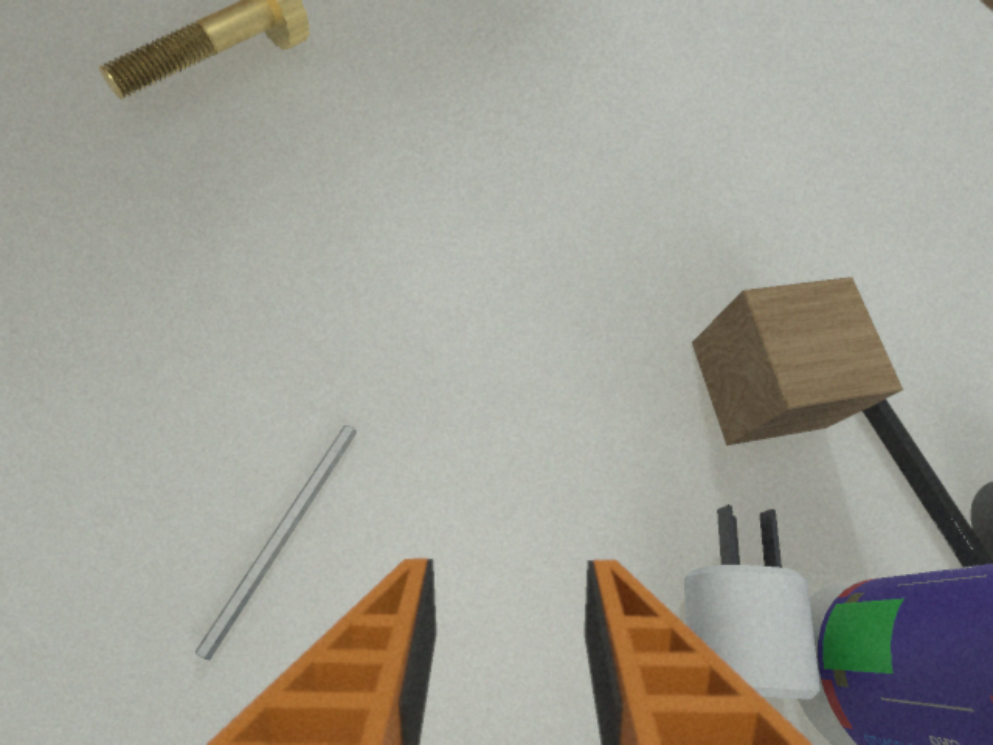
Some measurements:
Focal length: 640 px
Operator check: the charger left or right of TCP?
right

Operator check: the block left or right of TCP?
right

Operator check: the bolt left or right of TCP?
left

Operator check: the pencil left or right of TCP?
right

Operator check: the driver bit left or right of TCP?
left

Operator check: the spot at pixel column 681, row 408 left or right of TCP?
right

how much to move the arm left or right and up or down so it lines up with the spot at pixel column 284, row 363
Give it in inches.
left 3 inches, up 0 inches

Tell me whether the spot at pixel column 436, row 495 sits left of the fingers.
yes

